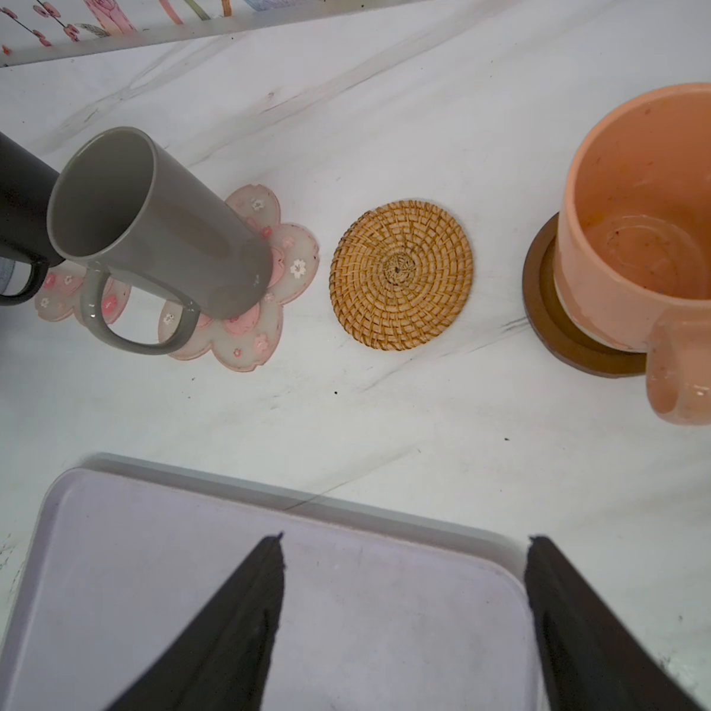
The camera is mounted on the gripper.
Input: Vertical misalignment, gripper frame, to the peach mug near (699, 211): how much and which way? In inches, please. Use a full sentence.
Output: In the wrist camera image, the vertical offset of the peach mug near (699, 211) from the gripper's pointing line is 2.0 inches up.
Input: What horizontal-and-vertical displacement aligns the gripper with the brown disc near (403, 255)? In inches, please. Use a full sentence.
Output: Aligning the claw with the brown disc near (403, 255) in the gripper frame takes 0.1 inches to the left and 0.4 inches up.
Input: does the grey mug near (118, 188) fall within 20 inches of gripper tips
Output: yes
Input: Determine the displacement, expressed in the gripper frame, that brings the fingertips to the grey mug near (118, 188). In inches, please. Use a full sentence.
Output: Measured from the fingertips in gripper coordinates, the grey mug near (118, 188) lies 7.3 inches to the left, 2.2 inches up and 8.1 inches forward.
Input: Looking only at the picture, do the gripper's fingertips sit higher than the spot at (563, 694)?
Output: Yes.
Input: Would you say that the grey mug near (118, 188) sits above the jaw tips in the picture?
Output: Yes.
